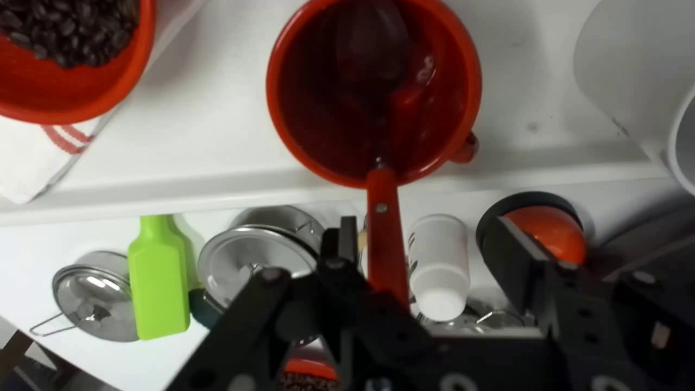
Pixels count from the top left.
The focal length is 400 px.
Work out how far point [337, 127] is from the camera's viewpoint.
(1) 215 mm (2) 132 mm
1
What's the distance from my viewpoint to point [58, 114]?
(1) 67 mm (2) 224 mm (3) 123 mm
2
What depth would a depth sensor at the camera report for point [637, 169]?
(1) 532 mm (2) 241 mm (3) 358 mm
2
